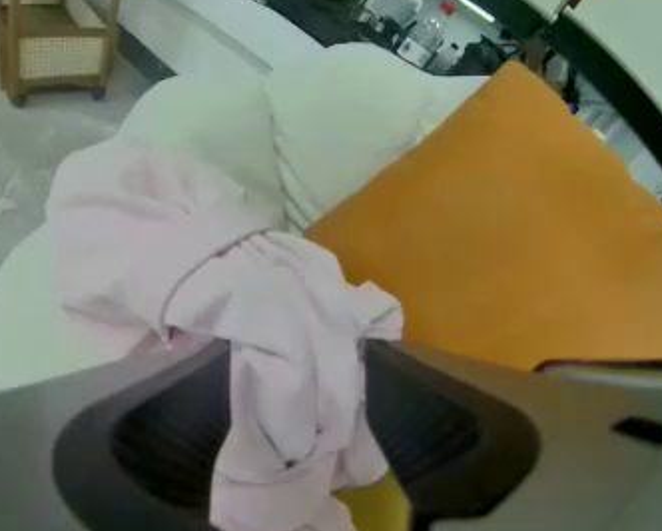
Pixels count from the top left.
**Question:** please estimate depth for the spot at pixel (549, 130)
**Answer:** about 258 millimetres

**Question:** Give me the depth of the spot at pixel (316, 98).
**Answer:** about 323 millimetres

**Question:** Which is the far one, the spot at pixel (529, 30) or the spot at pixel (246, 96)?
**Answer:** the spot at pixel (529, 30)

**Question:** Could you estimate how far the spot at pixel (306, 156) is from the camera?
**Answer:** about 337 millimetres

